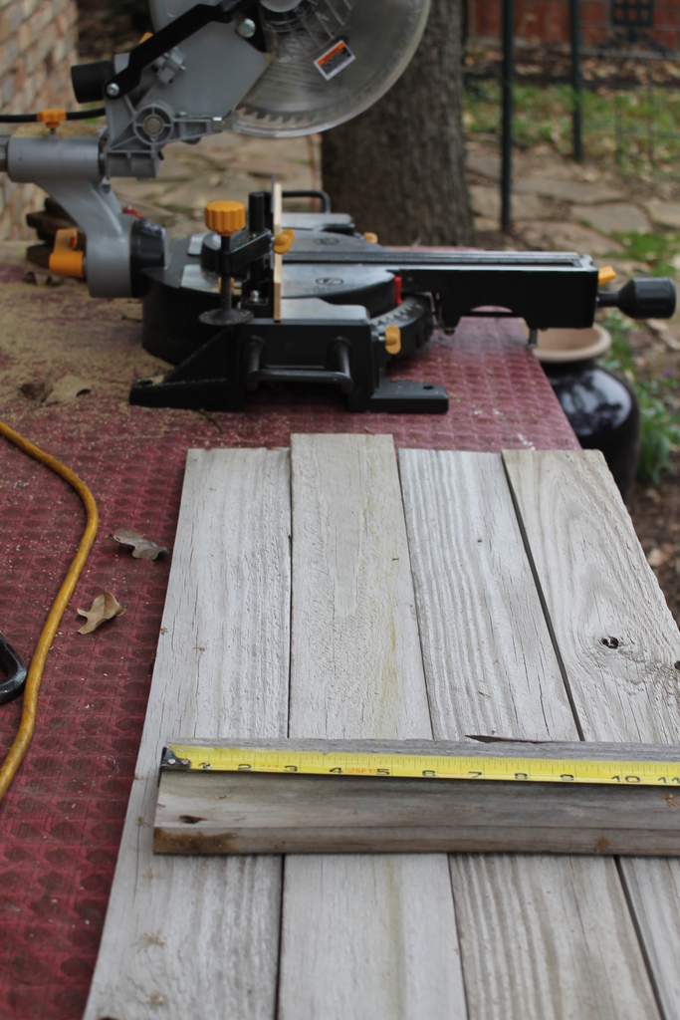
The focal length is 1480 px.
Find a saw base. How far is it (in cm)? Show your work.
Position in the image: (292, 342)
Edges: (144, 327), (432, 327)
Size in pixels = 432 − 144 = 288 px
Real size ≈ 30.4 cm
Distance from the camera = focal length × real size ÷ size in pixels = 1480 × 30.4 ÷ 288 = 156.2 cm
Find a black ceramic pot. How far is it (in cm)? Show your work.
Position in the image: (600, 414)
Edges: (568, 362), (634, 479)
Size in pixels = √((634 − 568)² + (479 − 362)²) = 134 px
Real size ≈ 17.5 cm
Distance from the camera = focal length × real size ÷ size in pixels = 1480 × 17.5 ÷ 134 = 193.3 cm
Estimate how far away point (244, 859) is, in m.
1.117
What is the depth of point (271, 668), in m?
1.235
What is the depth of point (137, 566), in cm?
135.1
